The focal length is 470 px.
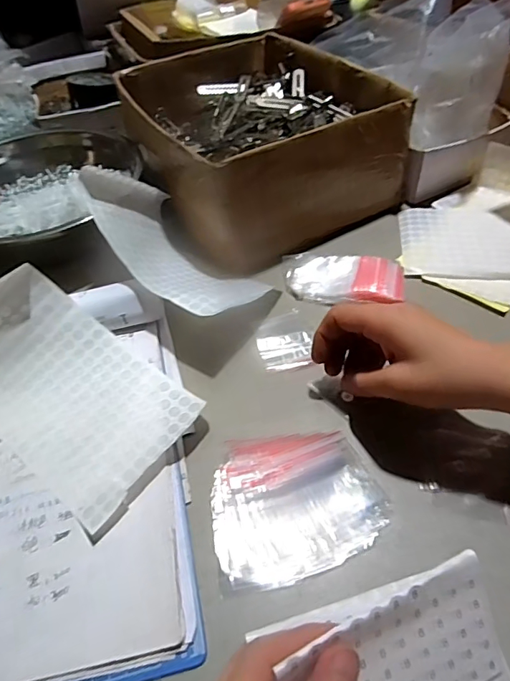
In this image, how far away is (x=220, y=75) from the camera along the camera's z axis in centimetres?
66.4

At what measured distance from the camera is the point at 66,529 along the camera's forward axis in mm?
328

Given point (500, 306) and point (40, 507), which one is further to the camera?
point (500, 306)

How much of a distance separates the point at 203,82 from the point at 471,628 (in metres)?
0.68

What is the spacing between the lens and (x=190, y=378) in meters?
0.42

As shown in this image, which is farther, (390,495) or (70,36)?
(70,36)

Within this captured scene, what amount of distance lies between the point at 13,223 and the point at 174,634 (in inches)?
18.19

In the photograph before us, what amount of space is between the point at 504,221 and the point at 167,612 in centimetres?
51.8

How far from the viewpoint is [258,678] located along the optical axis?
215 mm

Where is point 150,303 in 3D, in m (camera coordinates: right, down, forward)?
(-0.097, -0.035, 0.442)

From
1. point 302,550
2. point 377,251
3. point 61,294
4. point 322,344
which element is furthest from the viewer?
point 377,251

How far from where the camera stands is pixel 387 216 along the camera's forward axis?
1.872ft

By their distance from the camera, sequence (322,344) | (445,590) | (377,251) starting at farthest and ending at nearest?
1. (377,251)
2. (322,344)
3. (445,590)

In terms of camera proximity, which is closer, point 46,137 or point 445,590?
point 445,590

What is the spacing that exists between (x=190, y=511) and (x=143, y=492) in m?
0.04

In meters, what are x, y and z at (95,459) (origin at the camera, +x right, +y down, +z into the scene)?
(-0.123, 0.091, 0.364)

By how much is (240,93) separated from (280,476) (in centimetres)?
55.0

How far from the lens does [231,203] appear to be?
452mm

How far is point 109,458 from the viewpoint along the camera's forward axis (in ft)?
1.19

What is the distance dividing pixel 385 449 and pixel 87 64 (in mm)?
818

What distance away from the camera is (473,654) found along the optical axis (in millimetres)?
254

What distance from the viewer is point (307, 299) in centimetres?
47.6

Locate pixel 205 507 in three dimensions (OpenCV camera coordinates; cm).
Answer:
(-3.6, 12.0, 34.0)
